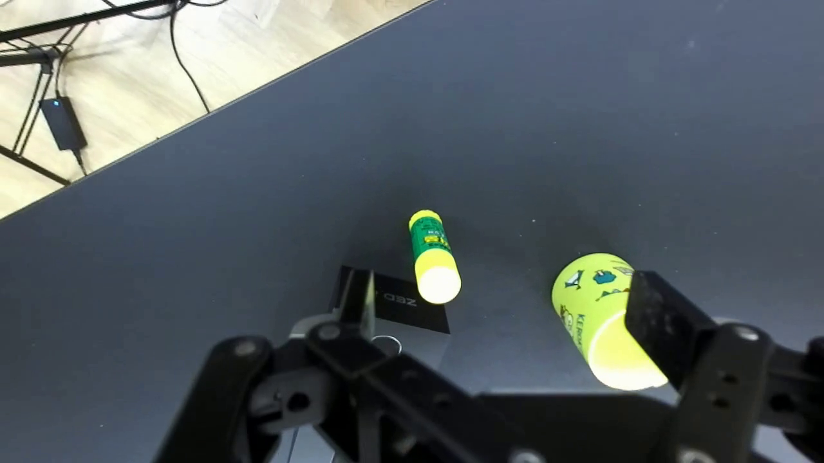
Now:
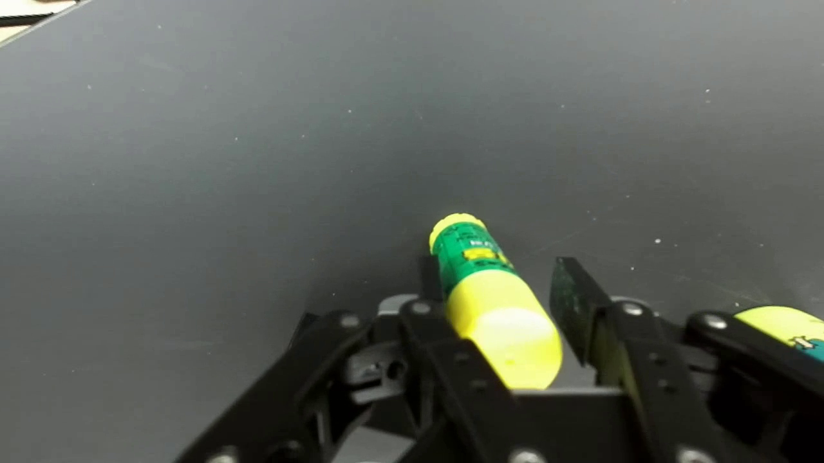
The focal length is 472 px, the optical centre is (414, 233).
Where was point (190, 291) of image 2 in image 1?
[278, 255]
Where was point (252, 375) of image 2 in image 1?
[313, 299]
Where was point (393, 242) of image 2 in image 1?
[388, 226]
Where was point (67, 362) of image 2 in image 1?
[209, 296]
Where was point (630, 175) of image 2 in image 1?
[516, 186]
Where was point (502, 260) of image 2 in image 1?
[442, 241]
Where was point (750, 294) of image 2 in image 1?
[584, 247]
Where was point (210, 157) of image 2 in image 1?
[288, 185]
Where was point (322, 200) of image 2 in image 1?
[350, 205]
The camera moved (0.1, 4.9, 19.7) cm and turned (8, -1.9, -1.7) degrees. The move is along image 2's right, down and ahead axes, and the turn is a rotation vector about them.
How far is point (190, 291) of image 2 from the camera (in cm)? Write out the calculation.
In image 1: (278, 255)
Lens distortion: small
Without the rotation = (278, 255) rotated by (-8, 1.9, 1.7) degrees = (291, 318)
Parallax in x = 291 - 190 = 101 px
Pixels from centre = 291 - 414 = -123 px
Depth = (focal length * move right - pixels from centre * move ahead) / parallax = (472 * 0.1 - (-123) * 19.7) / 101 = (47.2 - (-2423.1)) / 101 = 2470.3 / 101 = 24.5 cm
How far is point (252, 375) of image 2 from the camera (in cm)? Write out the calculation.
In image 1: (313, 299)
Lens distortion: small
Without the rotation = (313, 299) rotated by (-8, 1.9, 1.7) degrees = (324, 364)
Parallax in x = 324 - 252 = 72 px
Pixels from centre = 324 - 414 = -90 px
Depth = (focal length * move right - pixels from centre * move ahead) / parallax = (472 * 0.1 - (-90) * 19.7) / 72 = (47.2 - (-1773)) / 72 = 1820.2 / 72 = 25.3 cm
